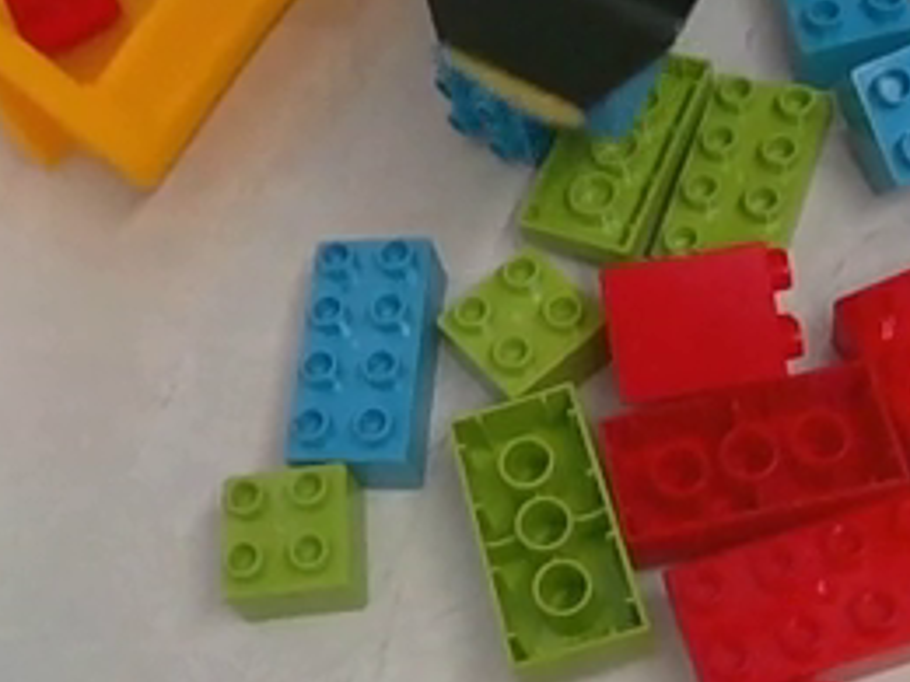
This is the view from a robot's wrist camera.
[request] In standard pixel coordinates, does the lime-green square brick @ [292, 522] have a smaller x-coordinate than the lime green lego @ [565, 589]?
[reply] Yes.
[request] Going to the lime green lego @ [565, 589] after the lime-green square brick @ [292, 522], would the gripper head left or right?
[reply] Right.
